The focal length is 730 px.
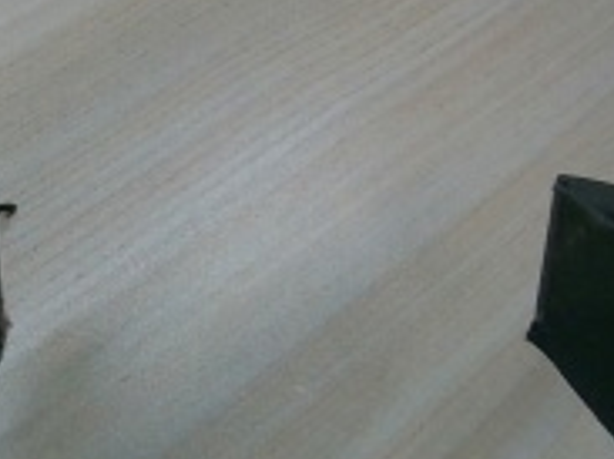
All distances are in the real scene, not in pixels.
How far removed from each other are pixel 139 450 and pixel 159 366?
0.014 metres

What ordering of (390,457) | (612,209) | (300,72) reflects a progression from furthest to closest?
(300,72)
(390,457)
(612,209)

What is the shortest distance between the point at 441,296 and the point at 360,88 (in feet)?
0.147

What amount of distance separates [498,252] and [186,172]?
6.0 cm

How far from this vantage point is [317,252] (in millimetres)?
134

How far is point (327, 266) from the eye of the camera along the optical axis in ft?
0.439

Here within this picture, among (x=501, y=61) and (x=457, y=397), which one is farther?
(x=501, y=61)

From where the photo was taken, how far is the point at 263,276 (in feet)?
0.430

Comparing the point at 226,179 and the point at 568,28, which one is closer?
the point at 226,179

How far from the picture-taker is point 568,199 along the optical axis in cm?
9.2

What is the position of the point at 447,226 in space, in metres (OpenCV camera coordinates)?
(0.026, -0.001, 0.140)

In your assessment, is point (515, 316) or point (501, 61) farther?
point (501, 61)

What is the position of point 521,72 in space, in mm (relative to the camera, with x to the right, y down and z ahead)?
(45, -33, 157)

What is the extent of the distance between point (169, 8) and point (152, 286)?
0.062 metres

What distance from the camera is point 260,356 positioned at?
12.5cm

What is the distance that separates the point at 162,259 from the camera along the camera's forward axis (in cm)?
12.9

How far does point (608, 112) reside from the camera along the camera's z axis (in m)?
0.156

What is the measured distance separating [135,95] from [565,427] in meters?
0.097

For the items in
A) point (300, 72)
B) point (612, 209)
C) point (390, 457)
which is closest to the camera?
point (612, 209)

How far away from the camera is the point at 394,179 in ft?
0.468

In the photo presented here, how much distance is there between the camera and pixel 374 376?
0.127 metres

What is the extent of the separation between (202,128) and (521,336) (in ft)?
0.226

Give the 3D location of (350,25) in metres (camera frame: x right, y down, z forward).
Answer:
(0.009, -0.044, 0.155)
